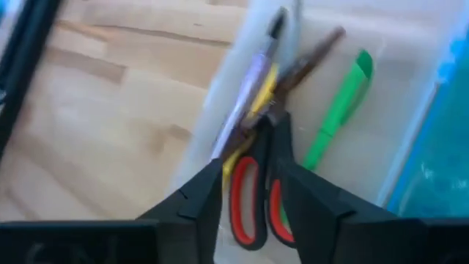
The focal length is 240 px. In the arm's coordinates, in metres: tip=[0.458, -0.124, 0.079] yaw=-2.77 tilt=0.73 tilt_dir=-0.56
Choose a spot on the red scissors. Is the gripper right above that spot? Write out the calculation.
Red scissors: at (256, 194)
Spot straight below the gripper: (300, 176)
Offset right in the image ≈ -0.025 m
Offset up in the image ≈ -0.013 m
Image right, in the arm's axes = (cos(yaw), sin(yaw)) = (cos(-2.77), sin(-2.77)) = (-0.932, -0.363)
Image up, in the arm's axes = (-sin(yaw), cos(yaw)) = (0.363, -0.932)
Move = offset right · image right + offset up · image up = -0.025 · (-0.932, -0.363) + (-0.013) · (0.363, -0.932) = (0.019, 0.021) m
New position = tip + move = (0.458, -0.124) + (0.019, 0.021) = (0.477, -0.103) m
Distance to move = √(0.019² + 0.021²) = 0.028 m
Lined up (within 0.02 m)? 0.028 ≥ 0.02, so no
